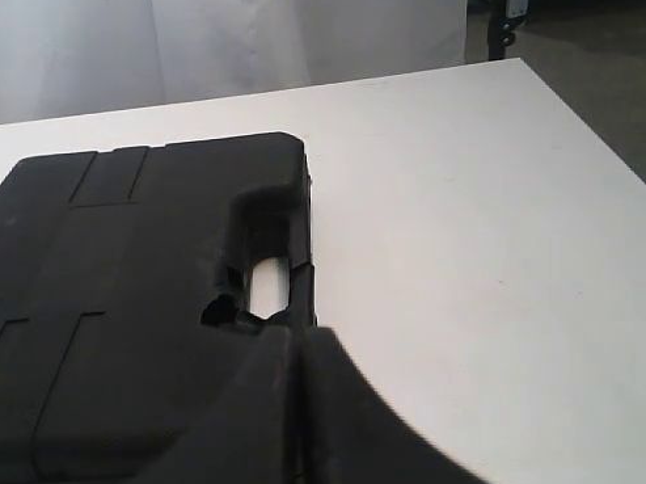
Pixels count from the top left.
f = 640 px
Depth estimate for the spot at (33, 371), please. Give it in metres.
It's roughly 0.298 m from the lens.
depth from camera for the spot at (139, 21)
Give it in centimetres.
Looks like 75.6 cm.
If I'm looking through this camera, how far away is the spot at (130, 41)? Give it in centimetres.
76.7 cm, roughly.
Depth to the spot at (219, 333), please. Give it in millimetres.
Roughly 310 mm.
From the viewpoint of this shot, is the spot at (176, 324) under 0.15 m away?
no
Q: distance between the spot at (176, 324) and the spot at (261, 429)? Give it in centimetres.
It's about 24.6 cm.
